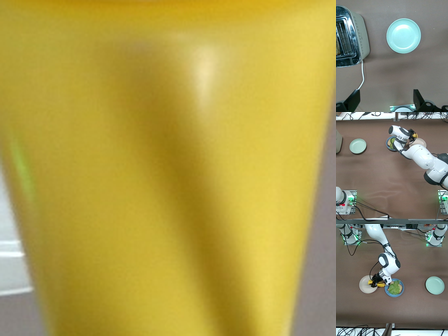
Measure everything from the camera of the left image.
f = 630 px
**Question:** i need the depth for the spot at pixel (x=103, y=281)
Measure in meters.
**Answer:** about 0.092 meters

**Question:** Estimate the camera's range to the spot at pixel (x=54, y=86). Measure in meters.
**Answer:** about 0.080 meters

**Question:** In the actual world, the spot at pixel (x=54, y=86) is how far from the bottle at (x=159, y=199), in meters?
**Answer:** about 0.021 meters

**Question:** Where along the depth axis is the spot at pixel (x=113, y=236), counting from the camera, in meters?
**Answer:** about 0.089 meters

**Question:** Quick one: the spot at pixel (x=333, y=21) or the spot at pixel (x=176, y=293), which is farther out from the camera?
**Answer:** the spot at pixel (x=333, y=21)

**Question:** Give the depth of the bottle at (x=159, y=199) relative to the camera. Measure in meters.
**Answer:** about 0.088 meters

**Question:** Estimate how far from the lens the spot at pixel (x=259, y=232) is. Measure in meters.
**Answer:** about 0.099 meters

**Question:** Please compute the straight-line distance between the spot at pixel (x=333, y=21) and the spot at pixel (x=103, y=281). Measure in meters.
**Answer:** about 0.203 meters

